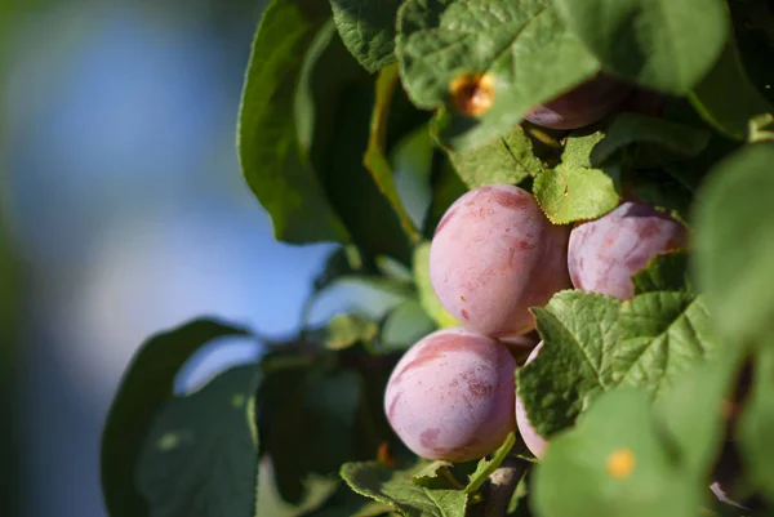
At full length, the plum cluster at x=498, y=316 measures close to 0.085 metres.
